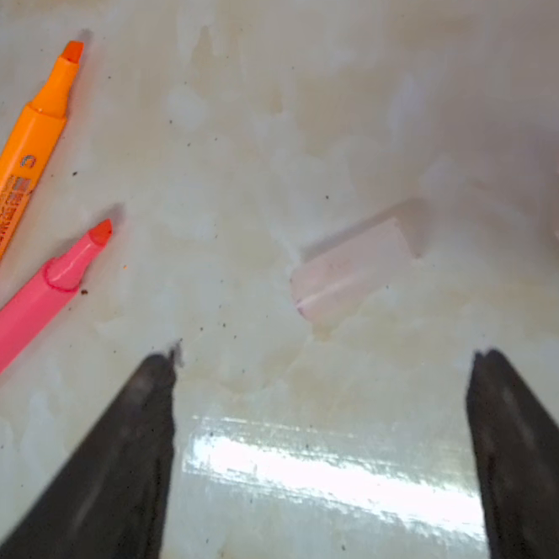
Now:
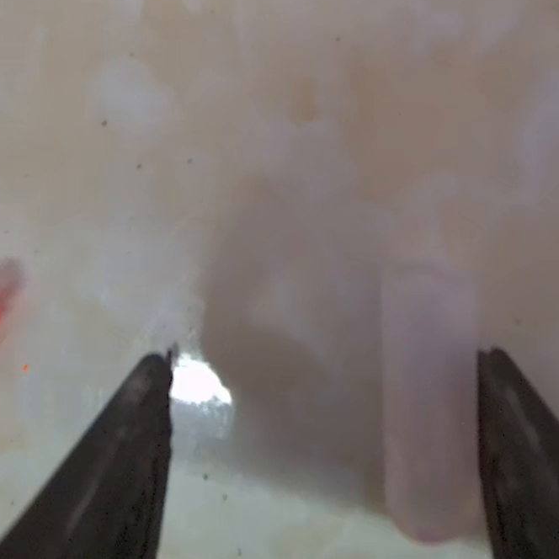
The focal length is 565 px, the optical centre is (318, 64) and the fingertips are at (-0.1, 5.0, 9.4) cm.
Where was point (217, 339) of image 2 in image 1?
[230, 241]
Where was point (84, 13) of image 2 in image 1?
[161, 62]
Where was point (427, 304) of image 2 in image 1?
[342, 212]
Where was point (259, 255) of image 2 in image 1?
[252, 191]
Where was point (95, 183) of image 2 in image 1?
[165, 156]
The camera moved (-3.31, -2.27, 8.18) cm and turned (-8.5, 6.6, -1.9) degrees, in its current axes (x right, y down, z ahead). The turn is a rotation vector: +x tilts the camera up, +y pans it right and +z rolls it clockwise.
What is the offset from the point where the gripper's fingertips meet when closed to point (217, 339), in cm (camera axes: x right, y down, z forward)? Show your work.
Match in image 1: (230, 241)
Lens distortion: small
With the camera's turn undone = (230, 241) rotated by (8.5, -6.6, 1.9) degrees = (162, 152)
Disparity in y = 152 - 339 = -187 px
Pixels from centre = 152 - 64 = 88 px
Depth = (focal length * move down - pixels from centre * move ahead) / disparity = (565 * (-2.27) - 88 * 8.18) / (-187) = (-1282.55 - 719.84) / (-187) = -2002.39 / (-187) = 10.7 cm
Right of the camera ~ -1.9 cm
Down from the camera ~ 4.9 cm
Offset = (right, down, depth) - fingertips = (-1.9, 4.9, 10.7) - (-0.1, 5.0, 9.4) = (-1.8, -0.1, 1.3) cm
Would closing now pinch that exact spot? maybe
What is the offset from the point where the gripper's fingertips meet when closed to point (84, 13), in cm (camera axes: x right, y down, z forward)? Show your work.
Match in image 1: (161, 62)
Lens distortion: small
With the camera's turn undone = (161, 62) rotated by (8.5, -6.6, 1.9) degrees = (87, -31)
Disparity in y = -31 - 13 = -44 px
Pixels from centre = -31 - 64 = -95 px
Depth = (focal length * move down - pixels from centre * move ahead) / disparity = (565 * (-2.27) - (-95) * 8.18) / (-44) = (-1282.55 - (-777.1)) / (-44) = -505.45 / (-44) = 11.5 cm
Right of the camera = (x - centre x) * depth / focal length = (84 - 318) * 11.5 / 565 = -4.8 cm
Down from the camera = (y - centre y) * depth / focal length = (13 - 64) * 11.5 / 565 = -1.0 cm
Offset = (right, down, depth) - fingertips = (-4.8, -1.0, 11.5) - (-0.1, 5.0, 9.4) = (-4.7, -6.0, 2.1) cm
Would closing now pinch that exact spot? no
